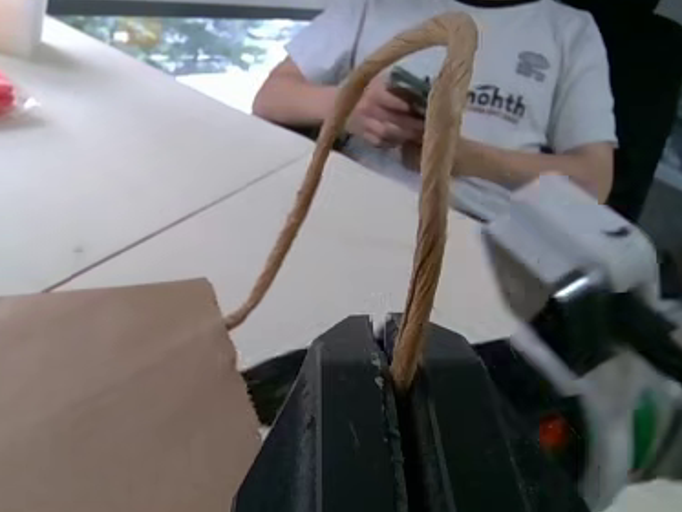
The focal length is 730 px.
the spot at (567, 55) range from camera: 108.2cm
the spot at (589, 370) range from camera: 24.3cm
the spot at (459, 507) vs the spot at (560, 189) farther: the spot at (560, 189)
3D dist the spot at (560, 189) to the spot at (567, 55): 92.1cm
camera range to the spot at (562, 121): 109.7cm
distance the spot at (459, 507) to the spot at (156, 238): 45.1cm
the spot at (70, 247) camera range: 44.5cm
the spot at (70, 247) to the spot at (562, 121) straight line: 84.2cm
